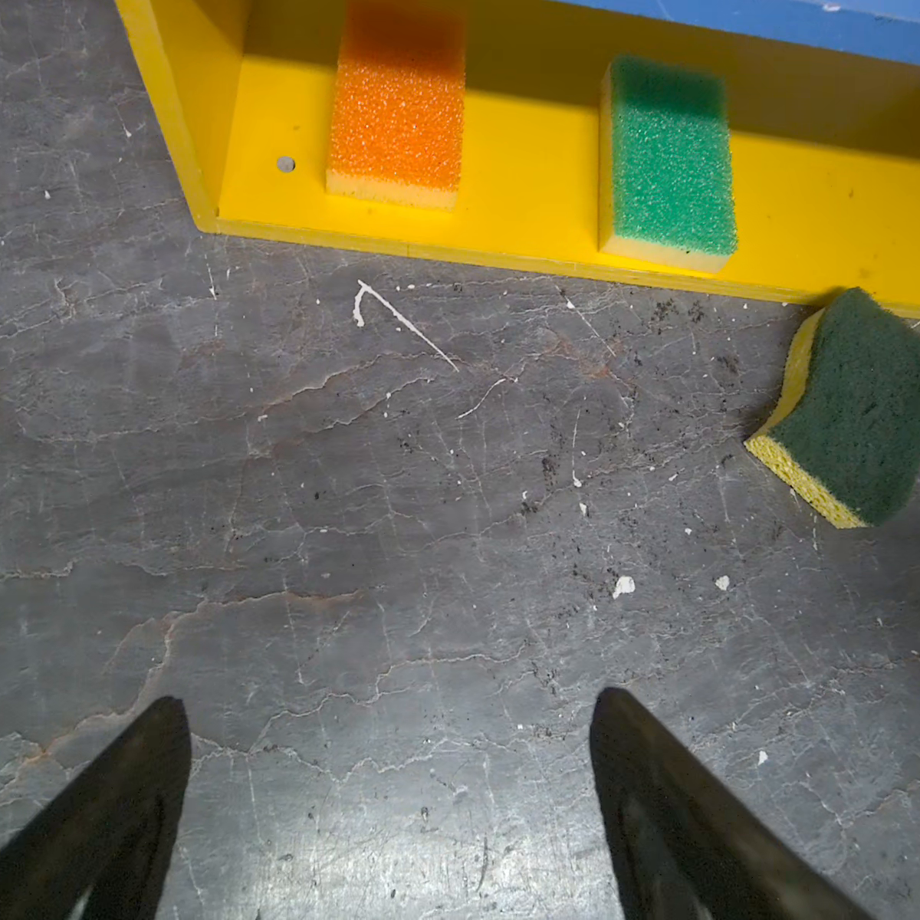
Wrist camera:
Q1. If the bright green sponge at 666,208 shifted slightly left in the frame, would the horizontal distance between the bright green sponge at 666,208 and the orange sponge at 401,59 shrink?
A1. yes

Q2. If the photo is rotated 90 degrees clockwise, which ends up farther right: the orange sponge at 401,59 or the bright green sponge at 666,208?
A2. the orange sponge

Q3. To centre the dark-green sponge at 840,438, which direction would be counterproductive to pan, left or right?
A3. left

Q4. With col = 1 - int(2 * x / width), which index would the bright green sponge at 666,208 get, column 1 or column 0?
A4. column 0

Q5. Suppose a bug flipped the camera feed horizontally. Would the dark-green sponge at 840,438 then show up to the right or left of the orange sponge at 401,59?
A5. left

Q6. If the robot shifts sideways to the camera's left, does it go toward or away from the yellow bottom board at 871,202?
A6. away from

